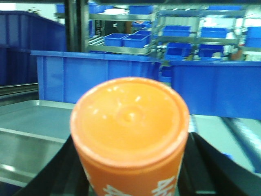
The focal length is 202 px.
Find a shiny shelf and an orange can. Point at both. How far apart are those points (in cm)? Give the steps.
Shiny shelf: at (28, 123), depth ≈ 44.7 cm
Orange can: at (130, 123), depth ≈ 7.9 cm
Difference across the image ≈ 23.0 cm
Depth difference = 44.7 - 7.9 = 36.8 cm
Straight-line distance = √(difference across the image² + depth difference²) = √(23.0² + 36.8²) = 43.4 cm
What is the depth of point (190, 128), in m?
0.496
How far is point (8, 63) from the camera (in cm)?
83.9
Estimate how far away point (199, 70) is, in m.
0.592
